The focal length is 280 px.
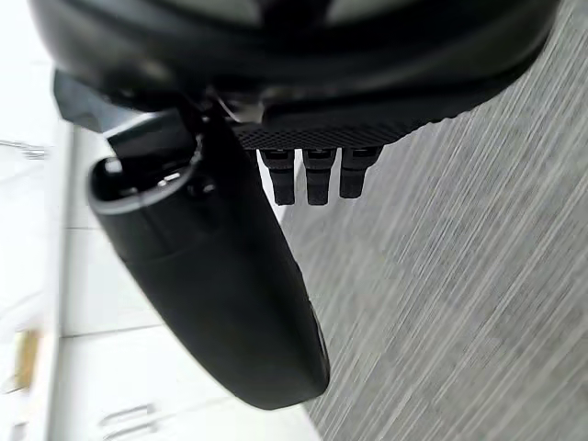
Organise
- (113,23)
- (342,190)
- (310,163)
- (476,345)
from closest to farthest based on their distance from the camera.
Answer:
(113,23) < (310,163) < (342,190) < (476,345)

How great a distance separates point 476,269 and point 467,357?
7.58 inches

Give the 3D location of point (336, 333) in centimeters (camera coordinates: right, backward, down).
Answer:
(12.8, -91.3, 35.6)

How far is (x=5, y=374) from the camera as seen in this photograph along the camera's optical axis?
92.9cm

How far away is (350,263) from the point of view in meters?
0.888

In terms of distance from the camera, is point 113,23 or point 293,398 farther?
point 293,398

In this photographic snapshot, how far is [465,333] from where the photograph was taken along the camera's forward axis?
2.000 feet

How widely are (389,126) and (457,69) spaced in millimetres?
19

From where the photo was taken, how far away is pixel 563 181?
0.497 metres

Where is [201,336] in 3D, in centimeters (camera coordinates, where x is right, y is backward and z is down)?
(-2.1, -6.1, 2.4)

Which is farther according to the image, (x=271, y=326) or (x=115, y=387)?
(x=115, y=387)

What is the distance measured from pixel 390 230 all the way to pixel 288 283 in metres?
0.763

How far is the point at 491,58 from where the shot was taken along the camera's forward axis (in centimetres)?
4.9

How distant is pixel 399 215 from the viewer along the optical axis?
763mm

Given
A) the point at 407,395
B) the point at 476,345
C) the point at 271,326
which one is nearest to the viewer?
the point at 271,326

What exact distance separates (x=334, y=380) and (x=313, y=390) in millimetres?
957

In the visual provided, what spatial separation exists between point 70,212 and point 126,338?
1.565ft

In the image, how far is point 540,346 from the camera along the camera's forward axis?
503 millimetres

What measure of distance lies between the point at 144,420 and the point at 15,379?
1.832ft

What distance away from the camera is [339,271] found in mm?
922

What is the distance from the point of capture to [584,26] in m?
0.474

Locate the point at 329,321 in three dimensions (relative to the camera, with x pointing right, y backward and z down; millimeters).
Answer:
(107, -945, 325)

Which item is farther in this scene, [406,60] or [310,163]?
[310,163]
